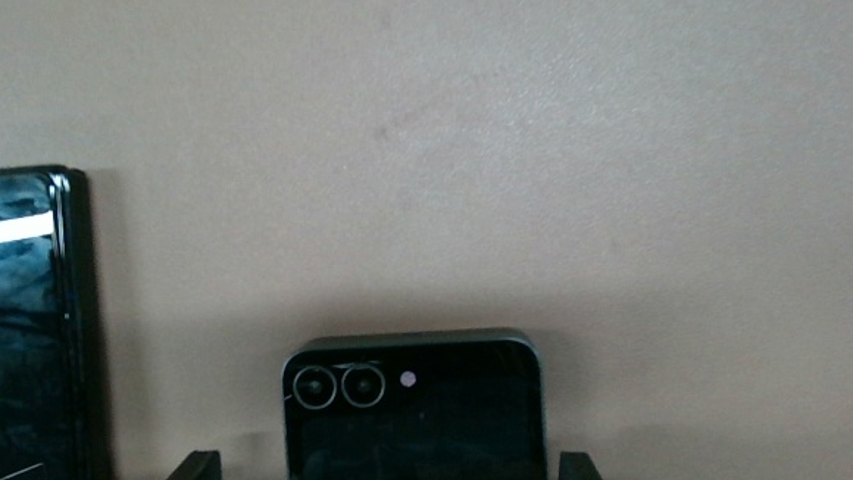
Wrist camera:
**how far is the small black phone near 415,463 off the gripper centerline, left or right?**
Around 0.007 m to the right.

